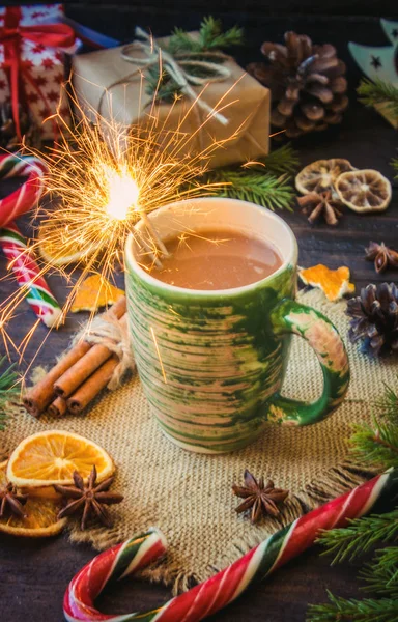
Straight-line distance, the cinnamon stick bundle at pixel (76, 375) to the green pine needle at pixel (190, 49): 27.9 centimeters.
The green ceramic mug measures 8.7 centimeters across.
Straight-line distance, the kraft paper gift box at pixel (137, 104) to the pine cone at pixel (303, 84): 13.3 centimeters.
